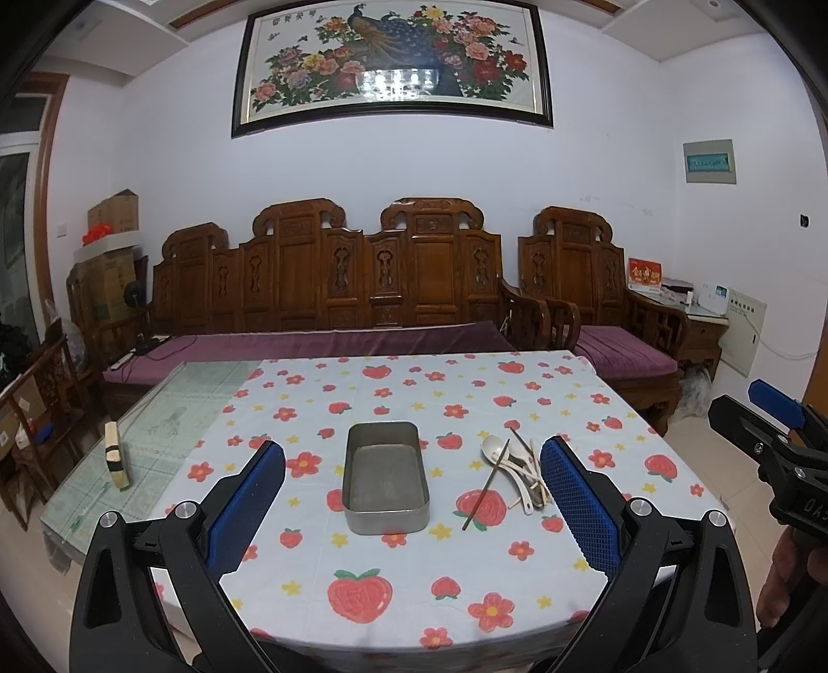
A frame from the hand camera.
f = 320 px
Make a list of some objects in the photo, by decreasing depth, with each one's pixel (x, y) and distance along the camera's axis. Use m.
- wooden armchair: [571, 262]; 1.557 m
- wooden sofa: [431, 262]; 1.552 m
- purple seat cushion: [615, 353]; 1.160 m
- purple seat cushion: [151, 369]; 1.089 m
- white spoon: [492, 445]; 0.546 m
- gray metal tray: [385, 490]; 0.478 m

